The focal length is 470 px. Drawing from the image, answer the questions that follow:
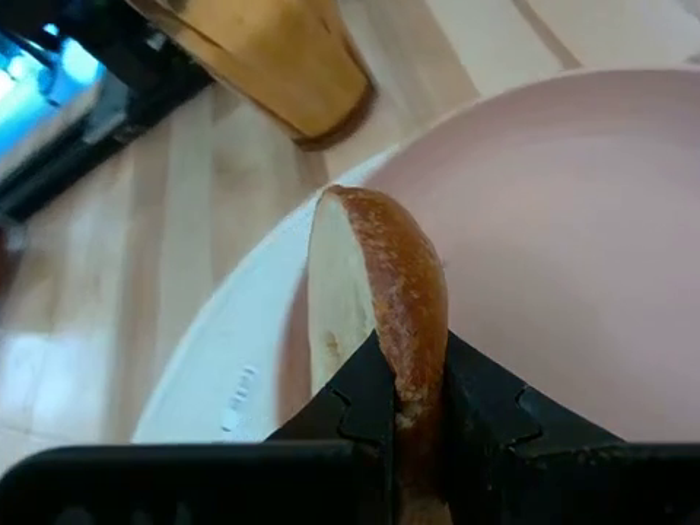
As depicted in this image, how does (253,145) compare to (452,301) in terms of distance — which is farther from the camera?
(253,145)

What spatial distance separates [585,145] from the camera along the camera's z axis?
0.633ft

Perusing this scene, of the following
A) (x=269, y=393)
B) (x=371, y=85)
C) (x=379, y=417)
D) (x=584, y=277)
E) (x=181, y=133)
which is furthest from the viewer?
(x=181, y=133)

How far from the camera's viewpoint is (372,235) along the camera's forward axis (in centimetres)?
10.1

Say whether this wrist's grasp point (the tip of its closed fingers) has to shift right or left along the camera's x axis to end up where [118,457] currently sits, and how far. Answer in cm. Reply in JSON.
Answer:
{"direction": "left", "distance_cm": 3.1}

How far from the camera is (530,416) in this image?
63 mm

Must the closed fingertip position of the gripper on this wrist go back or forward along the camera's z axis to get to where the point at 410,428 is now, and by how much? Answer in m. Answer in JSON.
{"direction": "back", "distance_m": 0.032}

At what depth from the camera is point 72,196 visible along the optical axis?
18.27 inches

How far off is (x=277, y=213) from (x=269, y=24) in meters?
0.109

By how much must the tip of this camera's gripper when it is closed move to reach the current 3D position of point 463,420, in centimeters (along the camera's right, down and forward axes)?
(0.3, 0.4, -3.6)

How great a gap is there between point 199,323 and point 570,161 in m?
0.210

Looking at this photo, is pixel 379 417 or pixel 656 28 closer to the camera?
pixel 379 417

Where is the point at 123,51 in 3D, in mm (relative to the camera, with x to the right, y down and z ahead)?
(-176, -163, 372)

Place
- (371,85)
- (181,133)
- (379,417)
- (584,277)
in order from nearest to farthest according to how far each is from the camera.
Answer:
(379,417), (584,277), (371,85), (181,133)

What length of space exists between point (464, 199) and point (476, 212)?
1.2 centimetres

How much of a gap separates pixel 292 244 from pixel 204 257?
0.259 feet

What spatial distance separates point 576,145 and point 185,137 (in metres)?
0.320

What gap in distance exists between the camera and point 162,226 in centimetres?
36.3

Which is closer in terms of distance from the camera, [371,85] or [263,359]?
[263,359]

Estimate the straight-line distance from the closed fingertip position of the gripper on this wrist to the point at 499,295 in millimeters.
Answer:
72

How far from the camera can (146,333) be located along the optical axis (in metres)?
0.301

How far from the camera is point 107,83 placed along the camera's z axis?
0.459m

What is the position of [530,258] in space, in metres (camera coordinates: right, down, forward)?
(0.066, -0.001, 0.171)

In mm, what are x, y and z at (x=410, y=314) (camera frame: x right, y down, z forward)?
(11, 10, 87)

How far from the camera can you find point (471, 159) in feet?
0.720

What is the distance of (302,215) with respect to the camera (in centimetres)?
28.2

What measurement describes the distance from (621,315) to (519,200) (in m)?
0.063
